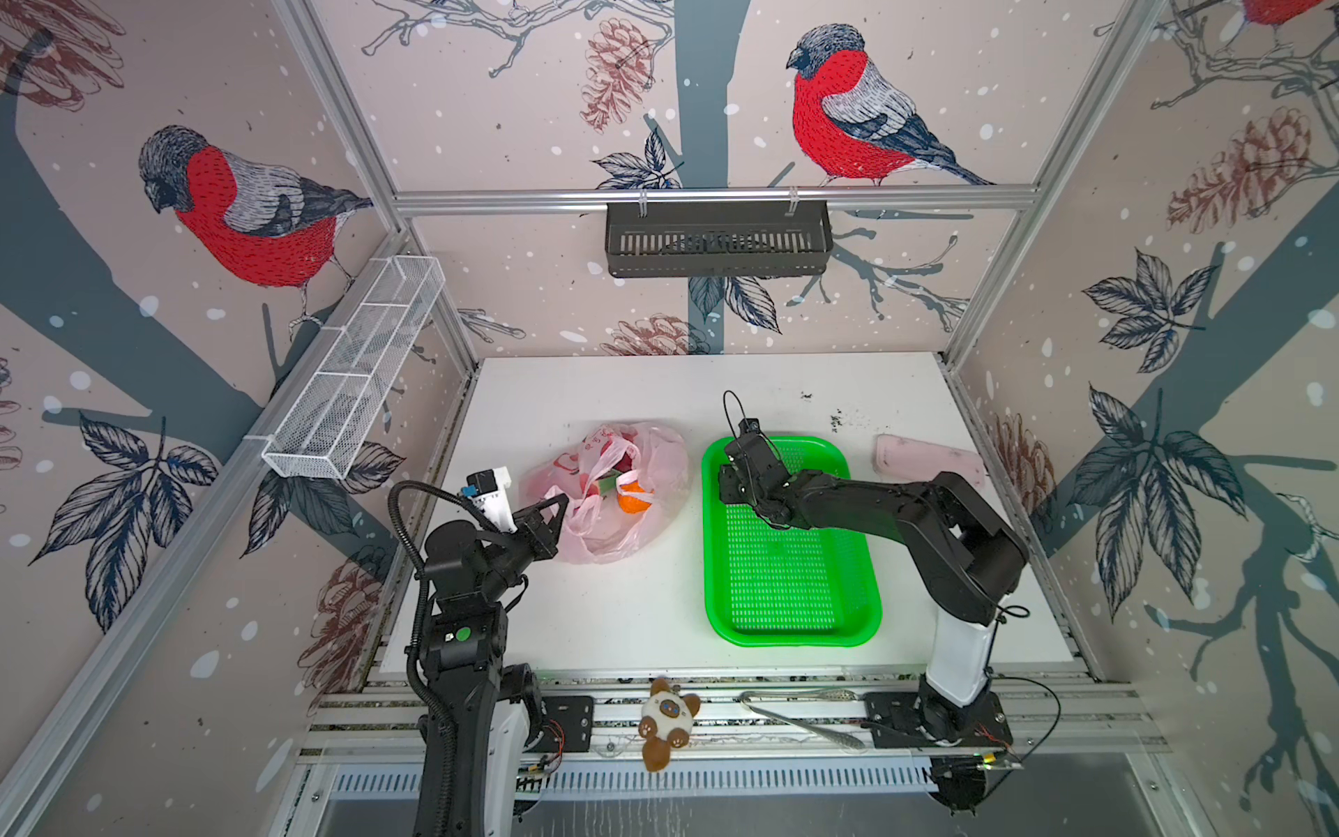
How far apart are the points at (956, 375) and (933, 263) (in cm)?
33.7
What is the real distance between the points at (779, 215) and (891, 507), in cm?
63.6
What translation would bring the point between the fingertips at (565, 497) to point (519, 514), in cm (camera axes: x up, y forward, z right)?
-0.9, -7.3, -4.5
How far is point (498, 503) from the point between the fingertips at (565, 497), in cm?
11.5
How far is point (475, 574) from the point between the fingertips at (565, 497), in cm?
19.4
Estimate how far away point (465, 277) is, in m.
1.121
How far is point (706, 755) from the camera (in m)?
0.724
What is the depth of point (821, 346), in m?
1.289
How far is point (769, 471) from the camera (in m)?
0.760
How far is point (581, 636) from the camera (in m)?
0.829
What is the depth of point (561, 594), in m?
0.879
